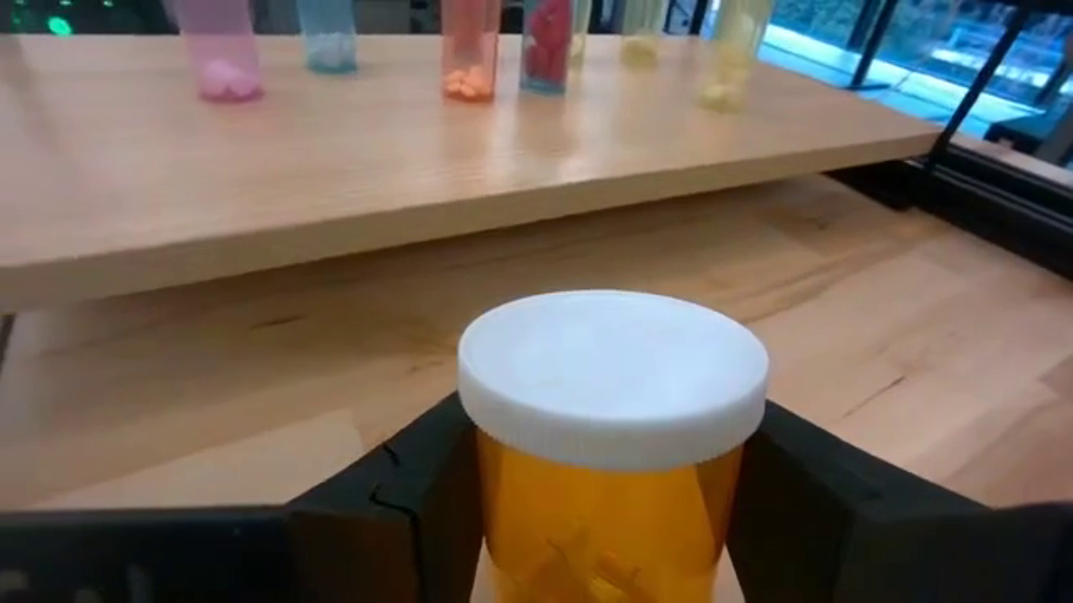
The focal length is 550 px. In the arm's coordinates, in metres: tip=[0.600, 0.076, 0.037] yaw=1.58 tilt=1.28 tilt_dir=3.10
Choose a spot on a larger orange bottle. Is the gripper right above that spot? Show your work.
Larger orange bottle: at (612, 377)
Spot straight below the gripper: (591, 402)
Offset right in the picture: about -0.004 m
Offset up in the picture: about -0.022 m (measured parallel to the ground, though from here the point appears above the landing spot)
Picture right, in the arm's axes = (cos(yaw), sin(yaw)) = (cos(1.58), sin(1.58)) = (-0.009, 1.000)
Picture up, in the arm's axes = (-sin(yaw), cos(yaw)) = (-1.000, -0.009)
Move = offset right * picture right + offset up * picture up = -0.004 * (-0.009, 1.000) + (-0.022) * (-1.000, -0.009) = (0.022, -0.004) m
New position = tip + move = (0.600, 0.076) + (0.022, -0.004) = (0.622, 0.072) m
Length of the move = sqrt(0.022^2 + (-0.004)^2) = 0.022 m
Lined up (within 0.02 m)? 0.022 >= 0.02, so no
